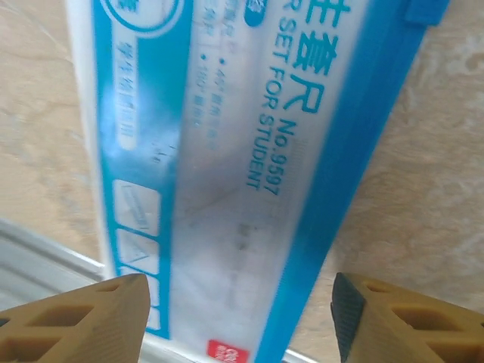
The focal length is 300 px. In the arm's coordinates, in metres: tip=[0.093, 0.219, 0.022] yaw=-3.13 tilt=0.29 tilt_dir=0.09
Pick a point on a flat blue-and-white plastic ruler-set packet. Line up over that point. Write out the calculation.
Flat blue-and-white plastic ruler-set packet: pixel (227, 151)
Going straight down, the gripper lands at: (252, 261)
Error right in the image ≈ -0.008 m
Error up in the image ≈ 0.041 m
Image right, in the arm's axes = (cos(yaw), sin(yaw)) = (cos(-3.13), sin(-3.13)) = (-1.000, -0.012)
Image up, in the arm's axes = (-sin(yaw), cos(yaw)) = (0.012, -1.000)
Move = error right × image right + error up × image up = -0.008 × (-1.000, -0.012) + 0.041 × (0.012, -1.000) = (0.008, -0.041) m
Goal = tip + move = (0.093, 0.219) + (0.008, -0.041) = (0.101, 0.178) m
Length of the move = √(0.008² + (-0.041)²) = 0.042 m
Lined up before the move (within 0.02 m)? 0.042 ≥ 0.02, so no
